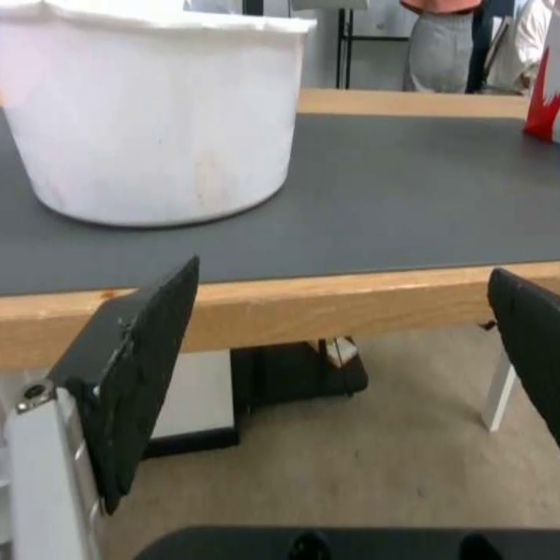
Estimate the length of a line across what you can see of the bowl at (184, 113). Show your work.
True span ≈ 18.8 cm
Edge pixels: (4, 113), (295, 113)
Span in pixels = 295 - 4 = 291 px
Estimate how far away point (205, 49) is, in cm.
20.6
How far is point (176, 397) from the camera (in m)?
1.045
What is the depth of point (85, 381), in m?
0.077
